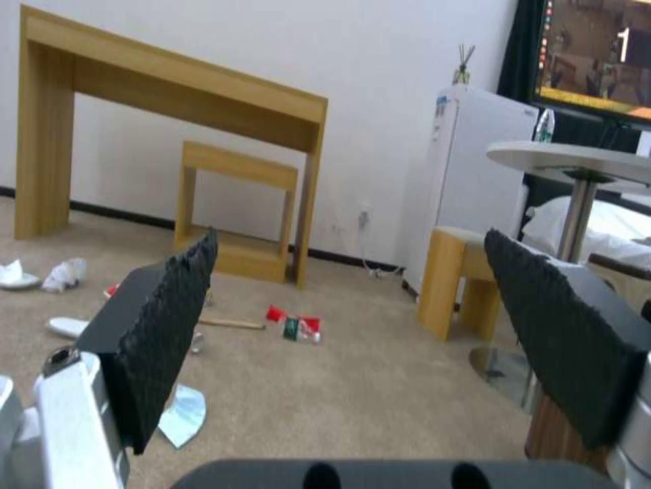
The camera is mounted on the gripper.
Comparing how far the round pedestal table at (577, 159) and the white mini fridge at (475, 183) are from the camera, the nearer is the round pedestal table.
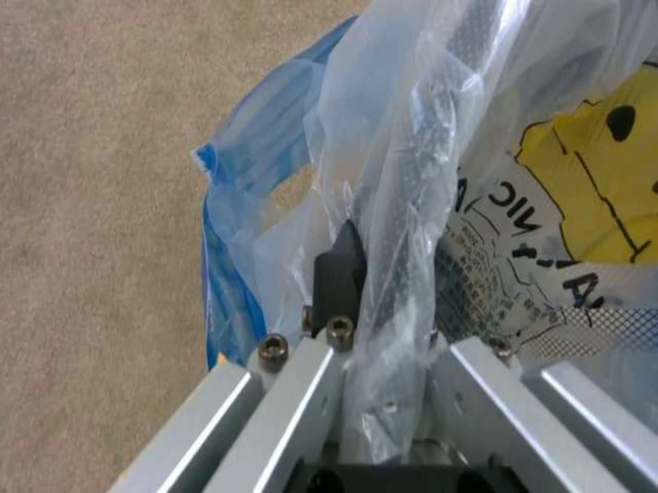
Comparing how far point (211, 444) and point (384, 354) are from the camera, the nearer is point (211, 444).
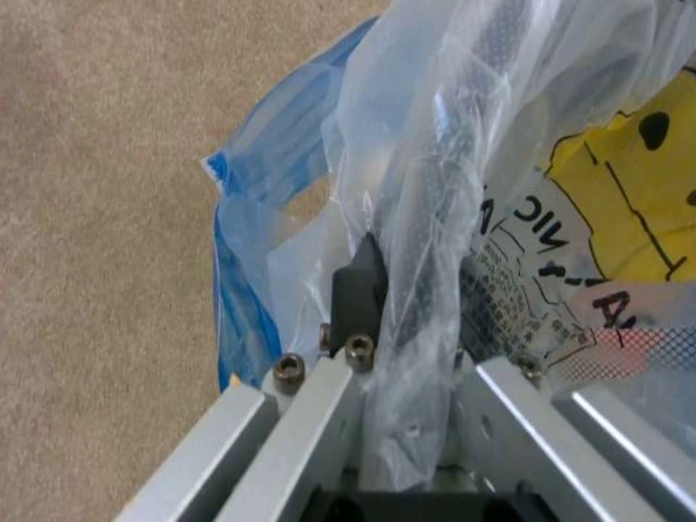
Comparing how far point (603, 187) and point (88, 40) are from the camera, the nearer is point (603, 187).
